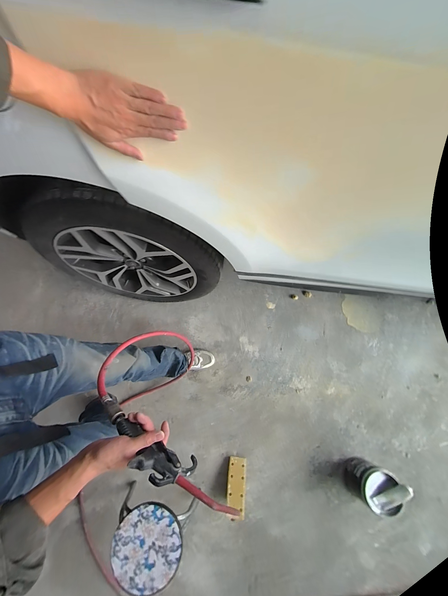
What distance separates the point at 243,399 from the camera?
110.1cm

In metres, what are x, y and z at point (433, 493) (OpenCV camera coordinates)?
(0.791, 0.742, 0.868)

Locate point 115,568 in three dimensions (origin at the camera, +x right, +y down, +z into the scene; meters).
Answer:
(-0.340, 0.855, 0.723)

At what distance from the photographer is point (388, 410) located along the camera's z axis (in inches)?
40.95

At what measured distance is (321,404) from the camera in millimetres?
1068

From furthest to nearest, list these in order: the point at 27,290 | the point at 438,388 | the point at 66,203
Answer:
the point at 27,290, the point at 438,388, the point at 66,203

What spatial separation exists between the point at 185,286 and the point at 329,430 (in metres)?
0.914

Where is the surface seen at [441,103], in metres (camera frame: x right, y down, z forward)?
(0.319, -0.285, 0.337)

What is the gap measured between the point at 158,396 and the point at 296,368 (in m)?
0.690

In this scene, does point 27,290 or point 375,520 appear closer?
point 375,520

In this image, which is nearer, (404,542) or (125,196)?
(125,196)

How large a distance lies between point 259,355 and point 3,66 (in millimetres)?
1153

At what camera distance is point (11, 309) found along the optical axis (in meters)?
1.241

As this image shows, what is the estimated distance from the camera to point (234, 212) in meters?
0.554

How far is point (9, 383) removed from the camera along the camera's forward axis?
43.2cm

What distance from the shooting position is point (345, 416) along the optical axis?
3.446ft

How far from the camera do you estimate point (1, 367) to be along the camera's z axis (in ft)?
1.371

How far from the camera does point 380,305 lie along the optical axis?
122.9 cm

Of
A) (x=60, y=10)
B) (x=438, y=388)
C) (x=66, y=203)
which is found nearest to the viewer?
(x=60, y=10)

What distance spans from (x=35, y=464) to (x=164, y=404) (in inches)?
27.77

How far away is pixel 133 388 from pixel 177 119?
1.098 m

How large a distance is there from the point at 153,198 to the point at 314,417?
1.116m
